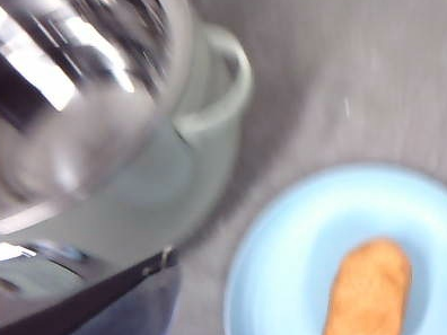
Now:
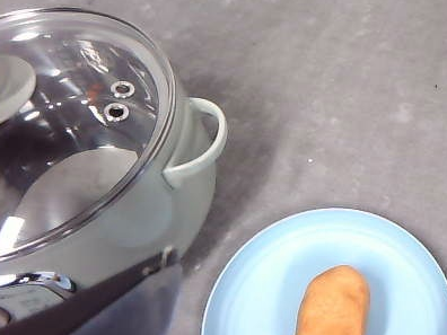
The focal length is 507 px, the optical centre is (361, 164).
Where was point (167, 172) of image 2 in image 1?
[184, 128]
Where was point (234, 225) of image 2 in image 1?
[259, 179]
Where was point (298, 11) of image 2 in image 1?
out of view
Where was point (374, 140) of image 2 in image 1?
[421, 84]
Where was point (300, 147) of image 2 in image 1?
[336, 89]
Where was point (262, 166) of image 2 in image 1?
[291, 111]
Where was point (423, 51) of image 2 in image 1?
out of view
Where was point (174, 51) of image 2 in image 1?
out of view
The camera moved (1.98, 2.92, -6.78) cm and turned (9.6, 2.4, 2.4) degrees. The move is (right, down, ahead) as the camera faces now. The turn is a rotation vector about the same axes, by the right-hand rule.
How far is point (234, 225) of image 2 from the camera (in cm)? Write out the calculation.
In image 1: (259, 179)
Lens distortion: small
With the camera's turn undone = (259, 179) rotated by (-9.6, -2.4, -2.4) degrees = (237, 271)
Shift in y = 271 - 225 = 46 px
Pixels from centre = 271 - 164 = 107 px
Depth = (focal length × move down - pixels from centre × move ahead) / shift = (507 × 2.92 - 107 × (-6.78)) / 46 = (1480.44 - (-725.46)) / 46 = 2205.9 / 46 = 48.0 cm
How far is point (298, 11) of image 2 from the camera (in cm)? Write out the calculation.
In image 1: out of view, so can't triangulate
Depth by eye ≈ 63.9 cm
